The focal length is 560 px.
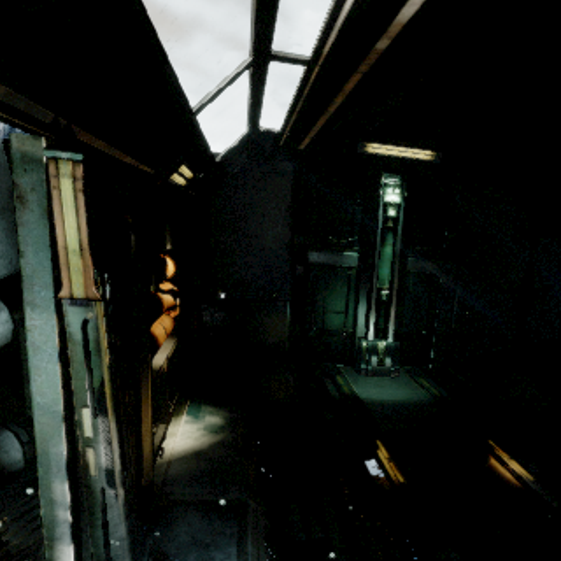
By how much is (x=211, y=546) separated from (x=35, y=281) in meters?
2.42

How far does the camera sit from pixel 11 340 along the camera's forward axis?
3.52 m

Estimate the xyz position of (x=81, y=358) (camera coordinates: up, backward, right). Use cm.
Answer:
(-40, -289, -93)

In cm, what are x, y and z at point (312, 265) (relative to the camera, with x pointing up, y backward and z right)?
(24, -1199, 73)

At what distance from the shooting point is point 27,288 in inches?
116

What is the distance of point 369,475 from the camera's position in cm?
641

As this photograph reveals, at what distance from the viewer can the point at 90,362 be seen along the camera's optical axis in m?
2.85

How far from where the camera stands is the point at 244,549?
4115 mm

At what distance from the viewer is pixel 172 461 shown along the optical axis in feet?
18.9

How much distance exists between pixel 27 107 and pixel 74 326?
944mm

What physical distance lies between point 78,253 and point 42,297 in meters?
0.37

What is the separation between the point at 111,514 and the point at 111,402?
70cm

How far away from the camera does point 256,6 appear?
3507mm

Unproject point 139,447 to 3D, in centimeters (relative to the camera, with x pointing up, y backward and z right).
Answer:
(-133, -448, -108)

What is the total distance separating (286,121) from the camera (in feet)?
24.1

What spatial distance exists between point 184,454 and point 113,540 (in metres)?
2.82

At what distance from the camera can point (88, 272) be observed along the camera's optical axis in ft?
9.11
